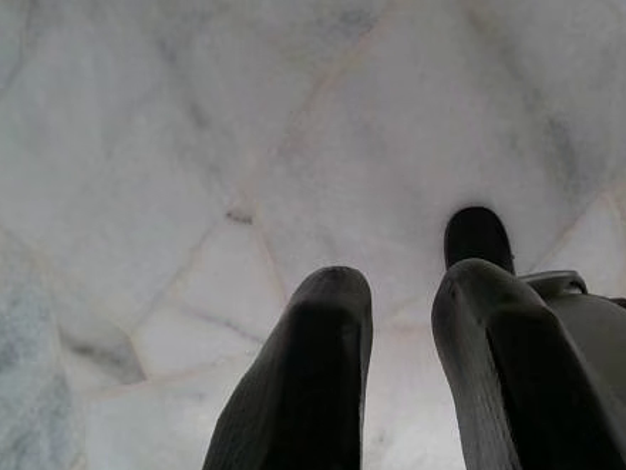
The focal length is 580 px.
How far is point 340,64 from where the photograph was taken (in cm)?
65.4

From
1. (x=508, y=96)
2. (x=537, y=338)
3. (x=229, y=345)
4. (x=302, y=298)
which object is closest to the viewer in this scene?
(x=537, y=338)

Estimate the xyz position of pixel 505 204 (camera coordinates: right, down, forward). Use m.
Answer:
(0.213, -0.034, 0.628)

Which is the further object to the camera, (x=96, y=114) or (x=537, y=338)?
(x=96, y=114)

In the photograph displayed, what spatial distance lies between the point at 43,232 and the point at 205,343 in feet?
0.805

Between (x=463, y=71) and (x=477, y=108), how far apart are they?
0.043 meters

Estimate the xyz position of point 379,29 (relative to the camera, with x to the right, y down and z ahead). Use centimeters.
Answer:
(7.4, -22.8, 64.4)

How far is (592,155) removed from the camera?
23.96 inches

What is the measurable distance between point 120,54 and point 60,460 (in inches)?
19.95

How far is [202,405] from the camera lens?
0.708 metres

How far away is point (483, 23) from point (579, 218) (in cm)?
23.8

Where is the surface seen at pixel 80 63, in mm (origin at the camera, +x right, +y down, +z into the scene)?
(-276, -205, 723)

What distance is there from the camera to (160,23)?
698 mm

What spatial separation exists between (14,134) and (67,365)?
0.954ft

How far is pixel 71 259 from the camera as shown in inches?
28.99

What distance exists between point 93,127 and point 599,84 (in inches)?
22.98

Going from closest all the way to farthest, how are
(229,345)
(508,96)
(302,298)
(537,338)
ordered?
(537,338), (302,298), (508,96), (229,345)

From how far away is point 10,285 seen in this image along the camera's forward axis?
2.483ft

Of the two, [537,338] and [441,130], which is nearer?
[537,338]

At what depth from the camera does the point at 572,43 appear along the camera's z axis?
23.95 inches

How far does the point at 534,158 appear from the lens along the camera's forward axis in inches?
24.43

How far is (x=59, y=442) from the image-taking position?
752 mm

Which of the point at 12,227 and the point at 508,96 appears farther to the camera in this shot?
the point at 12,227
